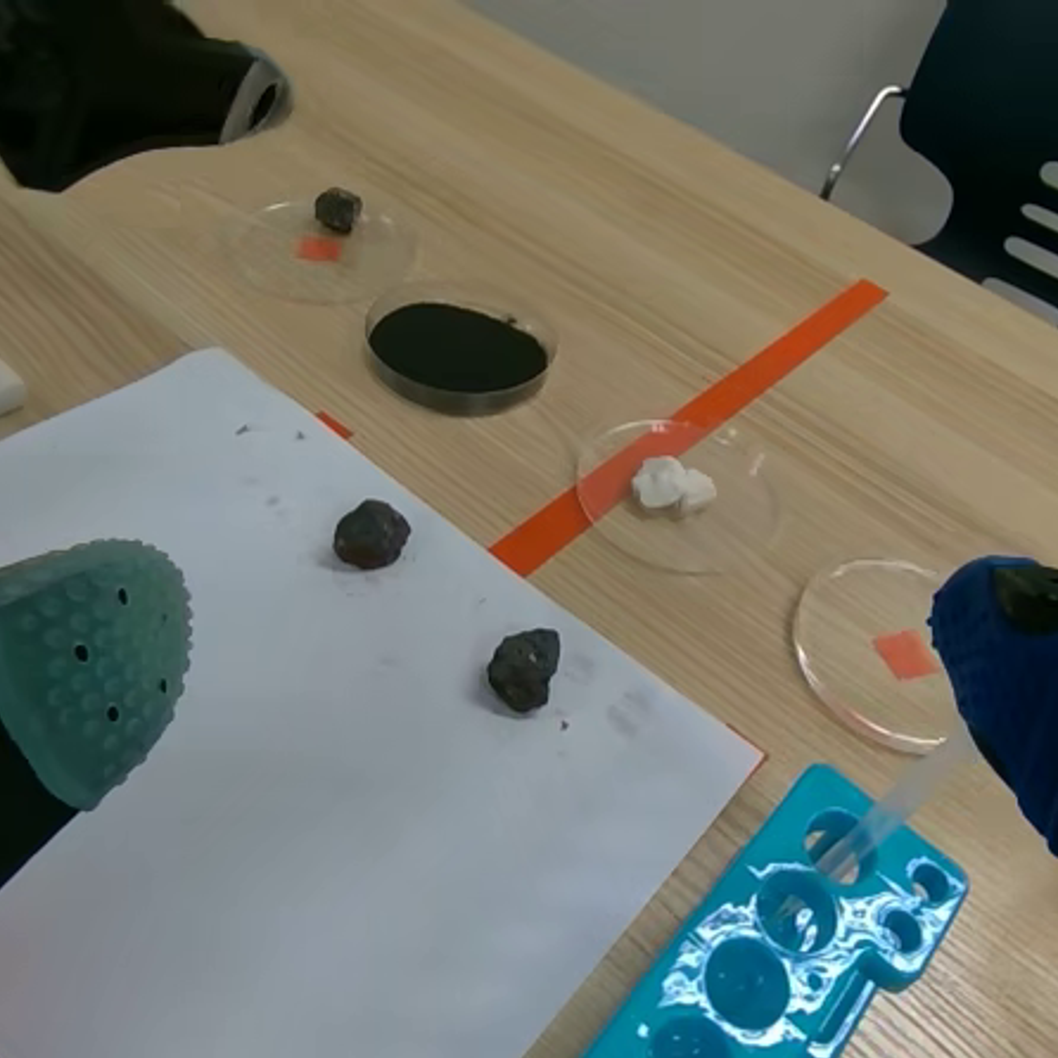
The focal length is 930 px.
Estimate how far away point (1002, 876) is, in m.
0.314
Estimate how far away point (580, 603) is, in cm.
35.7
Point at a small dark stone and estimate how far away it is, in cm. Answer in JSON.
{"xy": [375, 532], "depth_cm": 34.0}
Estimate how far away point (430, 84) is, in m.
0.616
